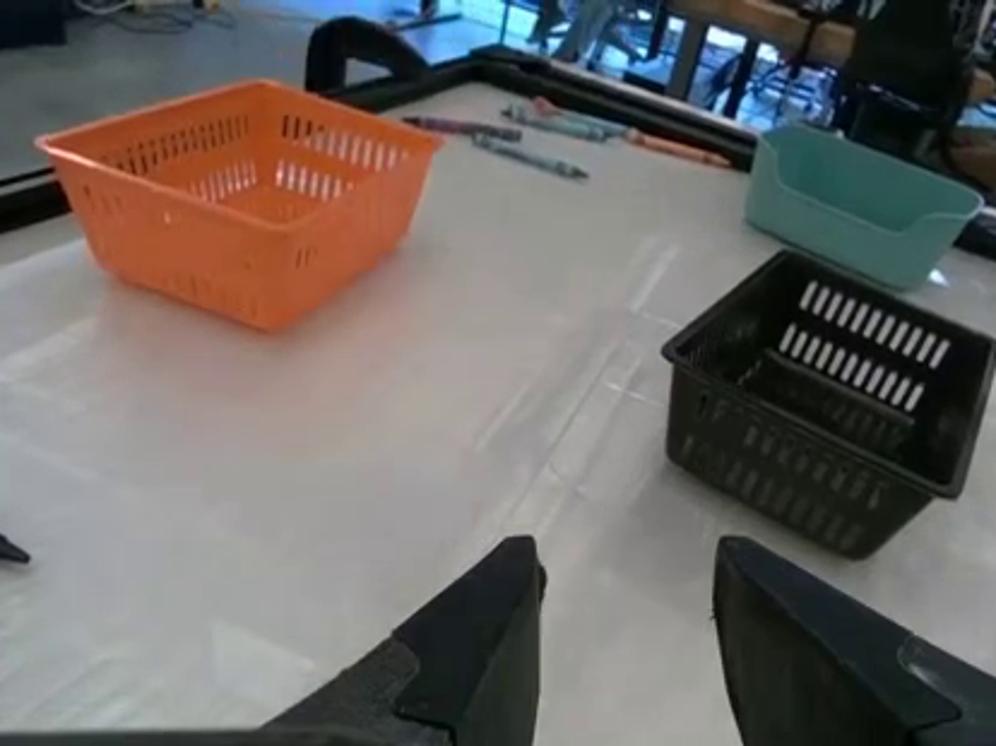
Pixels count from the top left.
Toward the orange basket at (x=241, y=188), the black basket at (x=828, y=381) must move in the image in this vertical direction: up.
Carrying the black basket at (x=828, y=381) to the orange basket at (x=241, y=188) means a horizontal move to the left in the frame.
